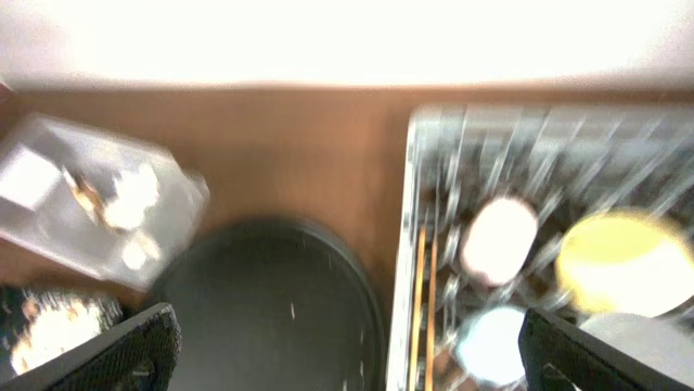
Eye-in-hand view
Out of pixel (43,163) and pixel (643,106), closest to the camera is pixel (643,106).
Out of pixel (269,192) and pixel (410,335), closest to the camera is pixel (410,335).
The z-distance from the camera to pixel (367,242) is 50 centimeters.
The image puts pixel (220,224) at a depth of 55 centimeters.
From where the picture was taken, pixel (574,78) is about 55 centimeters away.
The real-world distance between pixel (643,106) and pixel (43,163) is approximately 98 centimeters.
